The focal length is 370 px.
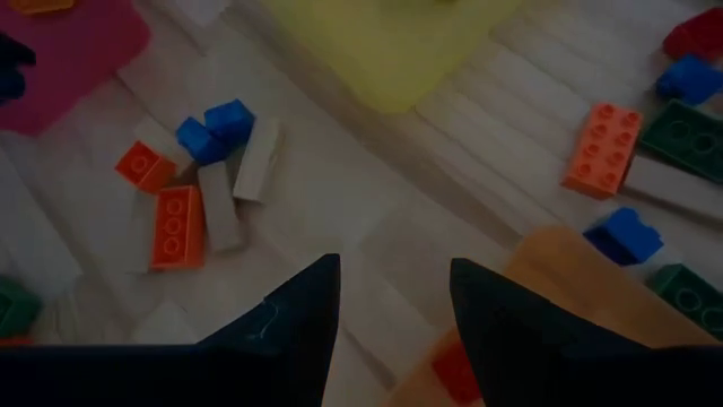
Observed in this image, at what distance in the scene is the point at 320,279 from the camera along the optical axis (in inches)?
3.38

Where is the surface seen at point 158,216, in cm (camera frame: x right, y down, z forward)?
(-16.9, 0.9, 29.8)

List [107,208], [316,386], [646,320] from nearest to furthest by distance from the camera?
1. [316,386]
2. [646,320]
3. [107,208]

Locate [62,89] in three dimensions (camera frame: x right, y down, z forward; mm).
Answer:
(-296, -113, 356)

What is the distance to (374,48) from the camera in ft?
1.084

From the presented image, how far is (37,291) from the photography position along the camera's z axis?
32.6 centimetres

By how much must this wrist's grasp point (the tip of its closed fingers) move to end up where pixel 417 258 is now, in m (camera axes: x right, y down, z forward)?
(0.028, 0.021, 0.170)

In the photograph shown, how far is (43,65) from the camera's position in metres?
0.334

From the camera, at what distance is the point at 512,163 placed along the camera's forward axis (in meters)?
0.286

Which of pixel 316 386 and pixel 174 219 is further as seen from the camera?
pixel 174 219

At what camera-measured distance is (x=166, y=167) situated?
304 mm

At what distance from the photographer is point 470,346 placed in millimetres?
91

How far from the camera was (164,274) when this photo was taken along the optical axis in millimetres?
310

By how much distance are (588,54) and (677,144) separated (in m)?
0.098

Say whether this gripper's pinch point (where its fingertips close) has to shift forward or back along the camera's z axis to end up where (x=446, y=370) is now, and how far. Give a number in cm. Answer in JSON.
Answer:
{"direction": "forward", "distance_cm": 12.9}

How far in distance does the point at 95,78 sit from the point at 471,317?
0.435m

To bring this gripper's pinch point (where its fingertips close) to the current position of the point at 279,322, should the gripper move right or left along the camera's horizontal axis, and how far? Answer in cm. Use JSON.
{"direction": "left", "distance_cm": 2.6}

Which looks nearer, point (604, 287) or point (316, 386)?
point (316, 386)

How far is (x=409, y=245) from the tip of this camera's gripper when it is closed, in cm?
17.5

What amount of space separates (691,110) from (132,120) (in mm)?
456

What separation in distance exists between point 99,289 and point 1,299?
0.074m

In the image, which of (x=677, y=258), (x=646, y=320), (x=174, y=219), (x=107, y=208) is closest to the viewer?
(x=646, y=320)

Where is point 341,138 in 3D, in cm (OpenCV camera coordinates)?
(-2.0, -5.7, 31.4)

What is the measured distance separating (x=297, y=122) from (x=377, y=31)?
11.2 cm

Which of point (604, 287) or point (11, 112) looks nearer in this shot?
point (604, 287)

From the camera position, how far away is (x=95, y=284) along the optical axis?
31.8cm

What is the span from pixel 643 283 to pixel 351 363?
210mm
